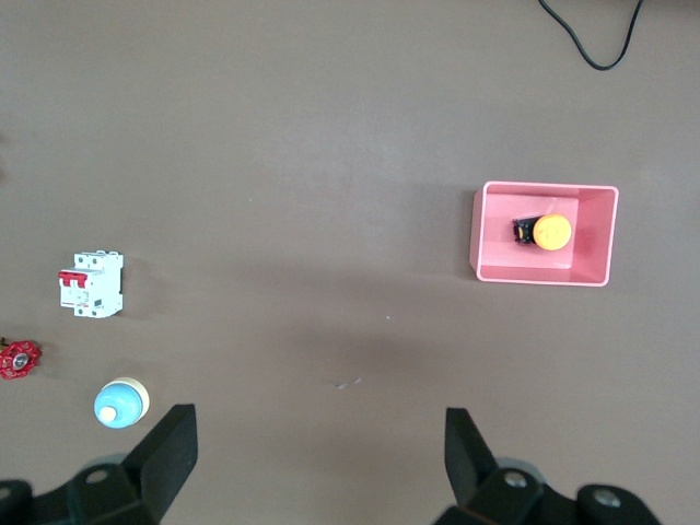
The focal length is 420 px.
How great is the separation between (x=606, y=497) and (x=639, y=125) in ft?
1.795

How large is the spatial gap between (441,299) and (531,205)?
0.160 metres

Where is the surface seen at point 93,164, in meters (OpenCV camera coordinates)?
(-0.331, -0.127, 0.536)

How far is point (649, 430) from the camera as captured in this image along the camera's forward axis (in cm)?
55.3

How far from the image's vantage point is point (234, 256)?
54.5 centimetres

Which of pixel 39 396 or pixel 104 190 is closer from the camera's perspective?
pixel 104 190

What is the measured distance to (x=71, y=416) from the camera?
0.583 metres

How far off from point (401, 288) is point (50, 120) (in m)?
0.493

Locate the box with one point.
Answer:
(487, 236)

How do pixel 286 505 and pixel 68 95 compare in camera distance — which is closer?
pixel 68 95

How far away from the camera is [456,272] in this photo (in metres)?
0.537

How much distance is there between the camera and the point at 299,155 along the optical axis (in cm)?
52.5

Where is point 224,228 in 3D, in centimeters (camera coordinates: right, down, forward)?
(-16.4, -4.6, 54.0)

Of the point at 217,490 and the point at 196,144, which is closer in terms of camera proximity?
the point at 196,144

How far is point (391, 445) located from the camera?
56.9 centimetres

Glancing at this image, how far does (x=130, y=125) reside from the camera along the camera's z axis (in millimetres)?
528

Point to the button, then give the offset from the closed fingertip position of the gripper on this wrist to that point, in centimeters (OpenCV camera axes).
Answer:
[552,232], offset (22.2, -9.3, 28.0)

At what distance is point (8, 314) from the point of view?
56.7 cm

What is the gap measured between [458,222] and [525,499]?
1.488 ft
